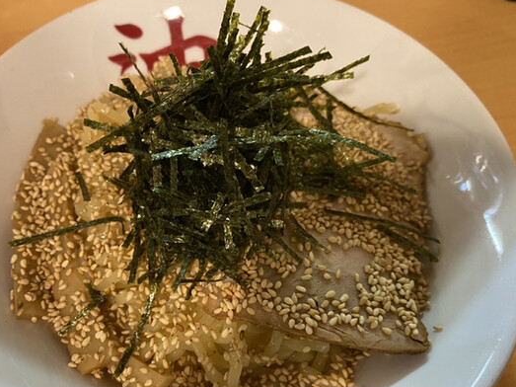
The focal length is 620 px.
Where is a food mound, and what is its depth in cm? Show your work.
Location: (224, 231)
Edge pixels: (11, 243), (428, 225)
Size in the image = √((428 − 11)² + (243 − 225)²) = 417 px
True size ≈ 14.0 cm
Depth = focal length × true size / size in the image = 620 × 14.0 / 417 = 20.8 cm
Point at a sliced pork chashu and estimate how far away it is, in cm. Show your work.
Location: (348, 265)
Edge pixels: (285, 332), (427, 152)
Size in the image = √((427 − 285)² + (332 − 152)²) = 229 px
True size ≈ 7.6 cm
Depth = focal length × true size / size in the image = 620 × 7.6 / 229 = 20.6 cm
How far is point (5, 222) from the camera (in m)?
0.224
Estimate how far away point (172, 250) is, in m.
0.203
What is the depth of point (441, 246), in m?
0.219
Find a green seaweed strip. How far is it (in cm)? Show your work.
Location: (64, 231)
Edge pixels: (9, 244), (122, 218)
Size in the image = √((122 − 9)² + (244 − 218)²) = 116 px
True size ≈ 3.9 cm
Depth = focal length × true size / size in the image = 620 × 3.9 / 116 = 20.8 cm
